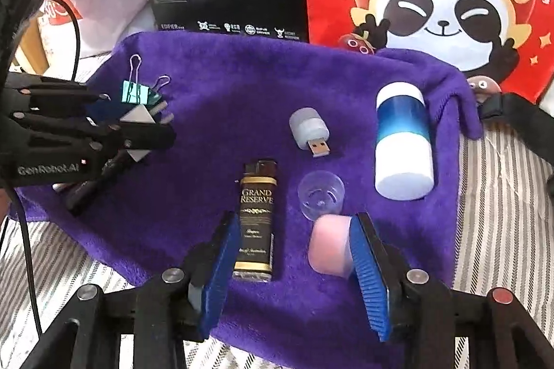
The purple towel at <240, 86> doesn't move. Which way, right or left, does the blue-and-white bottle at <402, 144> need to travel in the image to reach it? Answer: left
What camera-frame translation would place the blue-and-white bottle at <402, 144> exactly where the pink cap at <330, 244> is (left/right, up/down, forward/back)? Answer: left: 4.3 cm / down: 5.2 cm / back: 1.6 cm
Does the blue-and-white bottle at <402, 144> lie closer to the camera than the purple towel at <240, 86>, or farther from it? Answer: closer
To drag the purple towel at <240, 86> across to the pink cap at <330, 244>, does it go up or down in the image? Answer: down
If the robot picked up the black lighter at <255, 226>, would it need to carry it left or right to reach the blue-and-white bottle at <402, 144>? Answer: right
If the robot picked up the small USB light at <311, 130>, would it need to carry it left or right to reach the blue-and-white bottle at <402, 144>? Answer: right
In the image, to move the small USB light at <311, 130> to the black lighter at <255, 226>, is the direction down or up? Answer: down
